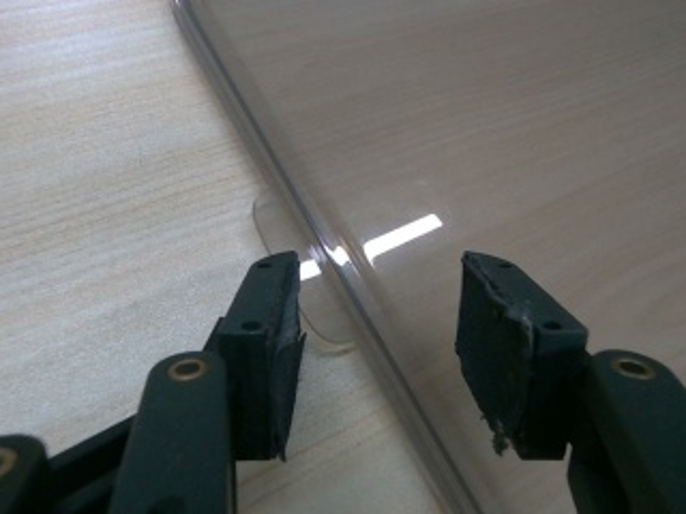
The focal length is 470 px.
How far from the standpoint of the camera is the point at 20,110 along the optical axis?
0.13 m

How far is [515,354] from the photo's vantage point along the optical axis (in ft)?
0.24

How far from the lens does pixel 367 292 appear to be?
0.11 m

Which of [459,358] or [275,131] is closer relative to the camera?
[459,358]

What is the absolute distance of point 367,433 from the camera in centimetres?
9.8

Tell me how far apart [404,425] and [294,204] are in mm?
60

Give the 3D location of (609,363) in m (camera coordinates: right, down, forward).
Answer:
(0.038, 0.015, 0.065)

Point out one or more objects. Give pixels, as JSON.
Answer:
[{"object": "clear plastic lid", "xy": [575, 150]}]

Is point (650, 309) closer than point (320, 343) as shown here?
No

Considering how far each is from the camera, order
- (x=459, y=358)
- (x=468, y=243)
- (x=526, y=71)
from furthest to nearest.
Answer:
(x=526, y=71) > (x=468, y=243) > (x=459, y=358)

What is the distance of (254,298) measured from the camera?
3.11 inches

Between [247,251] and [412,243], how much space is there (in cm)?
4.4

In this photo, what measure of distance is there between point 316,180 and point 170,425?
0.09 meters

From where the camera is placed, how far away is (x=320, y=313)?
0.11 meters

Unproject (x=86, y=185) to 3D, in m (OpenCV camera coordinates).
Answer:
(-0.068, -0.019, 0.123)

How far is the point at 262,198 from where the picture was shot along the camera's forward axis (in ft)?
0.39

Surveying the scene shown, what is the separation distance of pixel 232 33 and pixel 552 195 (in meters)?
0.12

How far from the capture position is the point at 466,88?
0.16 meters
